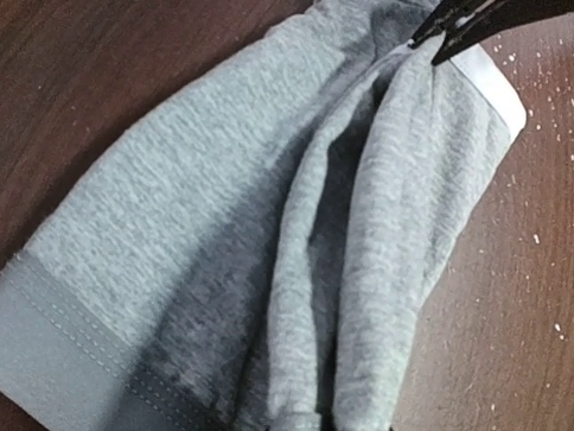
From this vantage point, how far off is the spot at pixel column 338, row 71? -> 14.2 centimeters.
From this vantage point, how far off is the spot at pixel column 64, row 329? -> 8.8 centimeters.
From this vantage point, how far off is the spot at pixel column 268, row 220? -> 11.7 centimeters.
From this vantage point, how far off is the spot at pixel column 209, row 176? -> 11.5 centimeters.
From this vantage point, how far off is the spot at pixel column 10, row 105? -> 10.9 centimeters.
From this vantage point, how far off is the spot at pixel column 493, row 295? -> 16.0 centimeters.
